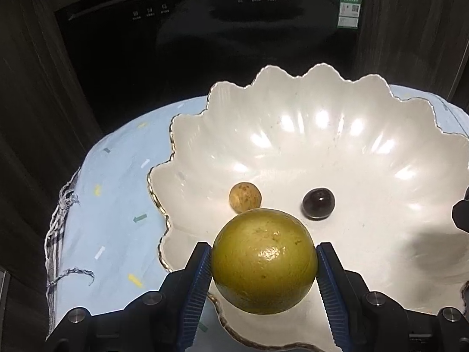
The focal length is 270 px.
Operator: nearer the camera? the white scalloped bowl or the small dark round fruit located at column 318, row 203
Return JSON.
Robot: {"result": "small dark round fruit"}
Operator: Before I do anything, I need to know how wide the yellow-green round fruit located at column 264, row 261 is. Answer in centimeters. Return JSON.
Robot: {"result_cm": 4}
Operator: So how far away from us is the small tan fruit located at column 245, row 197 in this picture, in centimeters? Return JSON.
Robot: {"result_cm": 22}
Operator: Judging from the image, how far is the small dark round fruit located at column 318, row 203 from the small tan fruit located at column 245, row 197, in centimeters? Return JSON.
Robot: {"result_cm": 6}
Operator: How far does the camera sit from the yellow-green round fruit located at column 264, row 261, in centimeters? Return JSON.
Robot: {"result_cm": 9}
